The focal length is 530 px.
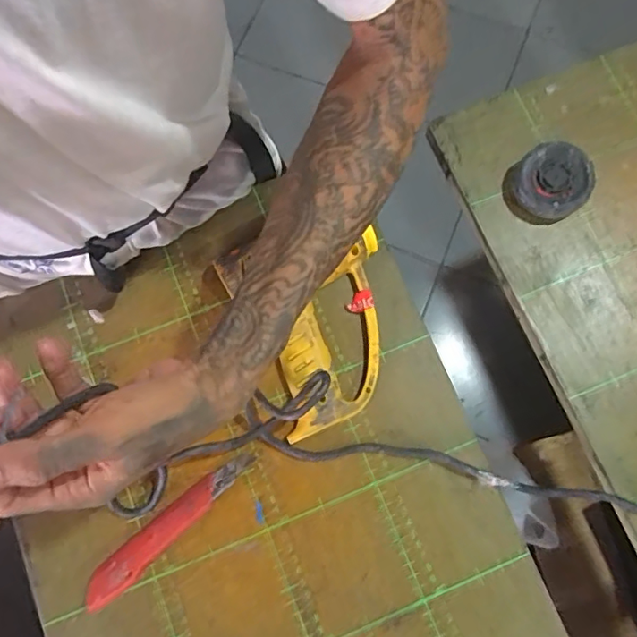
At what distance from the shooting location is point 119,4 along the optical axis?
242 millimetres

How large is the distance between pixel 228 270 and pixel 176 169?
0.403ft

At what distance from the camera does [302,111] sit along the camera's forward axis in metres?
1.743

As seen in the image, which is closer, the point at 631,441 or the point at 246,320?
the point at 246,320

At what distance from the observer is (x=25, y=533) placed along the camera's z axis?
1.504 feet

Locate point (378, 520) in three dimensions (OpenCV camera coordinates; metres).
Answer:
(0.052, 0.175, 0.462)

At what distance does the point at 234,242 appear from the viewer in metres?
0.514

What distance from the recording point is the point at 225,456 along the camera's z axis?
0.468 meters

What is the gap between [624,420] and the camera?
485mm

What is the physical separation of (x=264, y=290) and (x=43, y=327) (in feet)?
0.924

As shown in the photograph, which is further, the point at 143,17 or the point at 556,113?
the point at 556,113

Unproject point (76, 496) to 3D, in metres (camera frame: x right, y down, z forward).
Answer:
(-0.129, 0.095, 0.285)

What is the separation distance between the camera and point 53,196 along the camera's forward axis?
0.319m

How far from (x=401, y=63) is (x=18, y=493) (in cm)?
32.6

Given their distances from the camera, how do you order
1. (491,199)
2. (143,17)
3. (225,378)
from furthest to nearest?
(491,199), (225,378), (143,17)

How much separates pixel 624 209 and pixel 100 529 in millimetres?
574

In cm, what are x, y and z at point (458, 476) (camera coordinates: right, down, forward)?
(12.3, 13.9, 46.8)

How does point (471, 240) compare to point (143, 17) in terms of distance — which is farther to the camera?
point (471, 240)

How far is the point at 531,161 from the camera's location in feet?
1.641

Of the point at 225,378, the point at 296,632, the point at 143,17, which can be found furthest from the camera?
the point at 296,632

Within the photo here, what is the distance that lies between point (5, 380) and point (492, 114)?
490 millimetres

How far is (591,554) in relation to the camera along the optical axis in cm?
110.4

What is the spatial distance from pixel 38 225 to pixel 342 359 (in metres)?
0.265
